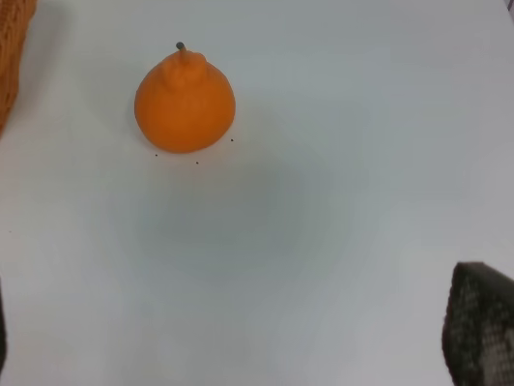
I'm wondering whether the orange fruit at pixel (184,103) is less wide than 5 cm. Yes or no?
no
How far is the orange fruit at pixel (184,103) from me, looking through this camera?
44.8 cm
